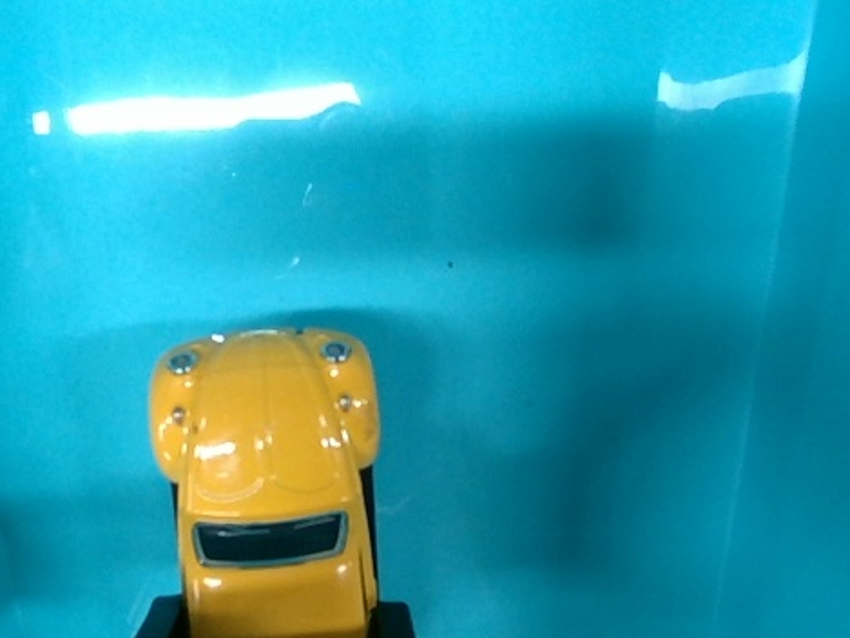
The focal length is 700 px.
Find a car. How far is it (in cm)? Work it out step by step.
Location: (269, 557)
Edge pixels: (178, 552), (376, 552)
Span in pixels = 376 − 178 = 198 px
Physical span ≈ 3.9 cm
Distance from the camera = focal length × physical span / span in pixels = 700 × 3.9 / 198 = 13.8 cm
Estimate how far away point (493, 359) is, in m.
0.192
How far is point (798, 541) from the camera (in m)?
0.181
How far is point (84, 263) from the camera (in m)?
0.188
